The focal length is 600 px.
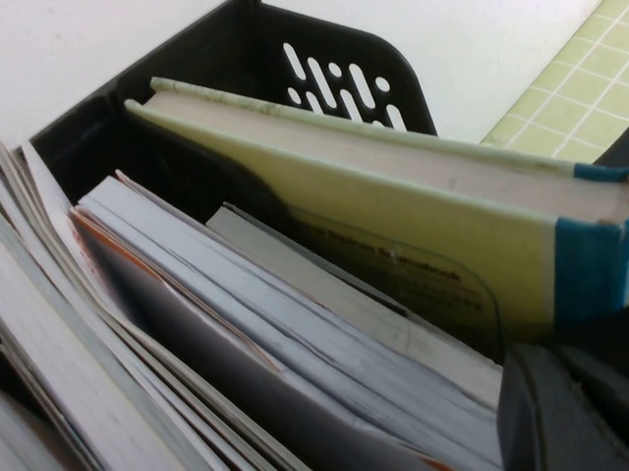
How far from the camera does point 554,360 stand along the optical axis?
0.106 metres

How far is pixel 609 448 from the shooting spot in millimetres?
79

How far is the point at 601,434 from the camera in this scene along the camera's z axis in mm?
83
